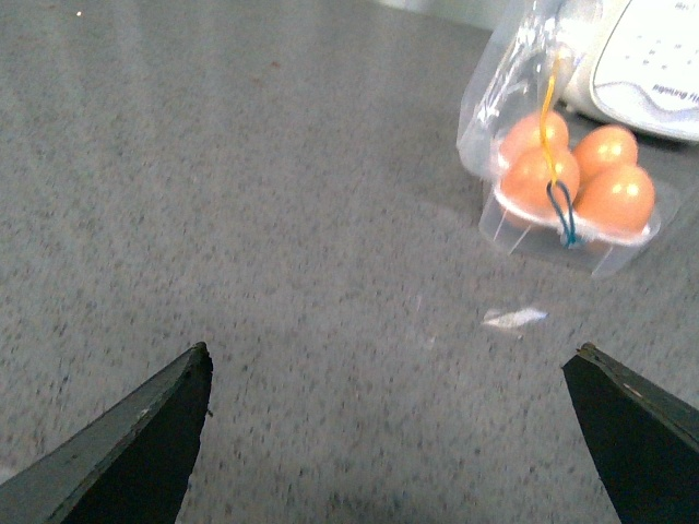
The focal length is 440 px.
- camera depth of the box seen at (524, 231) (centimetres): 26.0
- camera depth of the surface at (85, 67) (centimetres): 36.9
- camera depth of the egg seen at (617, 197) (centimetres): 24.4
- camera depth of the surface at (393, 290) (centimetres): 23.7
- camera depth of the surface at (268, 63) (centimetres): 42.6
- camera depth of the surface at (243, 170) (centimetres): 29.4
